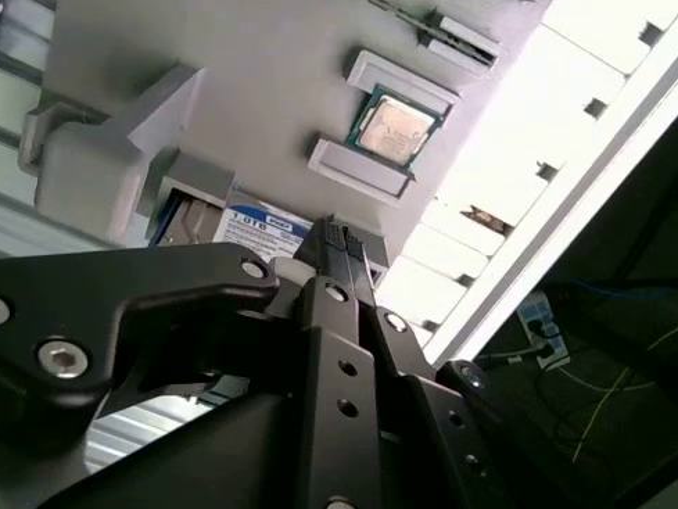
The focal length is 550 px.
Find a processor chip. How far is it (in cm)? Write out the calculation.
Location: (394, 129)
Opposite edges: (364, 115), (424, 143)
Size in pixels = √((424 - 364)² + (143 - 115)²) = 66 px
Actual size ≈ 3.5 cm
Distance from the camera = focal length · actual size / size in pixels = 550 · 3.5 / 66 = 29.2 cm
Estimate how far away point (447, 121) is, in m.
0.278
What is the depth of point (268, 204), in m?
0.316
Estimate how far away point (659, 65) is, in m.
0.279
